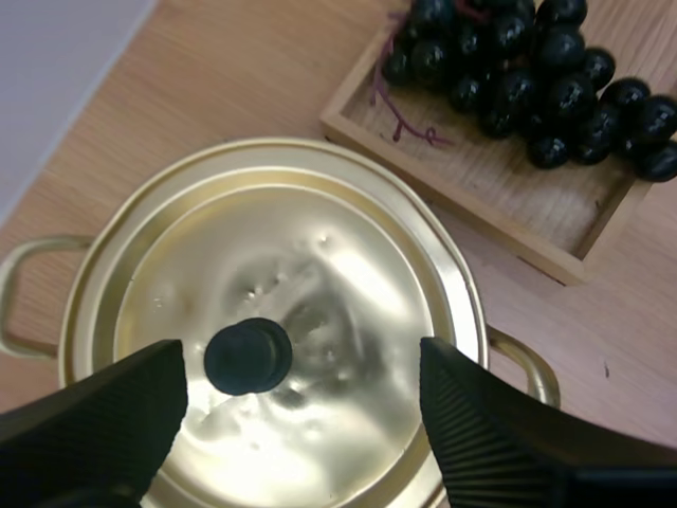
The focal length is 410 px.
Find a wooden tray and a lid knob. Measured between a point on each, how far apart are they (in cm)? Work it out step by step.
Wooden tray: at (561, 217), depth: about 21.7 cm
Lid knob: at (248, 357), depth: about 13.6 cm
Gap across the image: about 15.6 cm
Depth gap = 21.7 - 13.6 = 8.1 cm
Total distance = sqrt(gap across the image^2 + depth gap^2) = sqrt(15.6^2 + 8.1^2) = 17.6 cm
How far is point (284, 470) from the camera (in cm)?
15.9
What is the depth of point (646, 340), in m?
0.214
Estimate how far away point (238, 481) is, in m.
0.161
